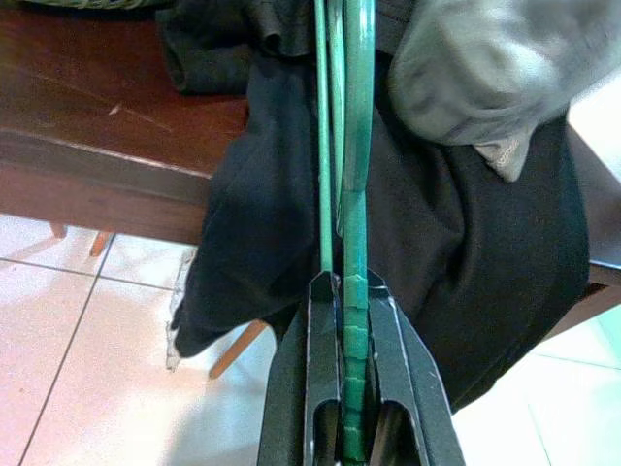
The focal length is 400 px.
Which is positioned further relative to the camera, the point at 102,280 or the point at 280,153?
the point at 102,280

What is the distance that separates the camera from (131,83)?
0.554 feet

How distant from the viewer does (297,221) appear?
149 millimetres

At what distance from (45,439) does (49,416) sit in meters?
0.034

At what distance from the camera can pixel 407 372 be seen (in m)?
0.071

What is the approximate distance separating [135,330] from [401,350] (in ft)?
2.751

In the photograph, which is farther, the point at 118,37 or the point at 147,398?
the point at 147,398

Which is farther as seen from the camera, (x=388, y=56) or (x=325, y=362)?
(x=388, y=56)

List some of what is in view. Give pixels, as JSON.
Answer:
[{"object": "teal hangers", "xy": [353, 195]}]

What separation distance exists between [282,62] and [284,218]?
0.247ft

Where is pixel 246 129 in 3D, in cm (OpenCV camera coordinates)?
(-2.7, -4.1, 15.6)

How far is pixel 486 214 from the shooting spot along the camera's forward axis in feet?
0.591

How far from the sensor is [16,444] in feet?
2.077

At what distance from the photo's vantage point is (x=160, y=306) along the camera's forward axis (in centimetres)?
84.9

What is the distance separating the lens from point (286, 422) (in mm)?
65

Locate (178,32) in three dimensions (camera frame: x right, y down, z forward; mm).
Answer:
(-61, -88, 171)

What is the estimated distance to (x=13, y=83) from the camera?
14.8 centimetres

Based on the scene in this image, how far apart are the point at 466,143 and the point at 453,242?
0.049 m
